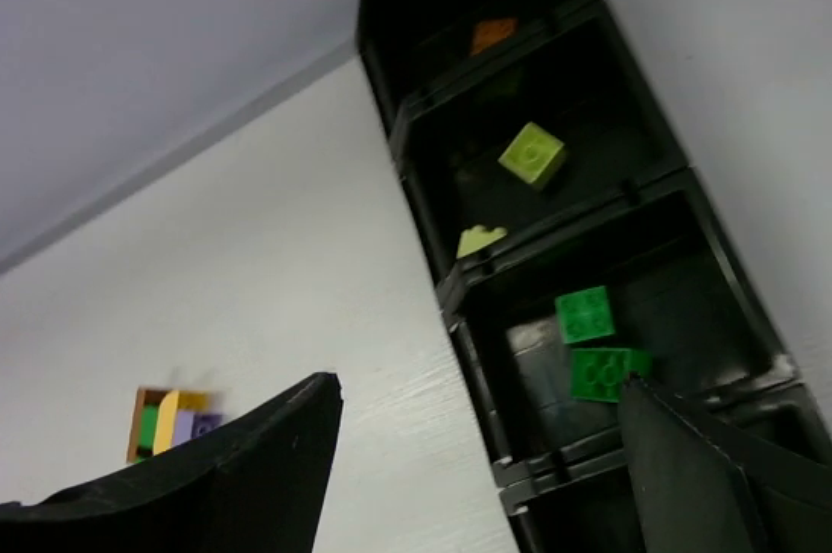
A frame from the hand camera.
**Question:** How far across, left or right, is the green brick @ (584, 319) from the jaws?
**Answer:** right by 6.6 centimeters

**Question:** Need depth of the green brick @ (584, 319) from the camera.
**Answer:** roughly 37.2 centimeters

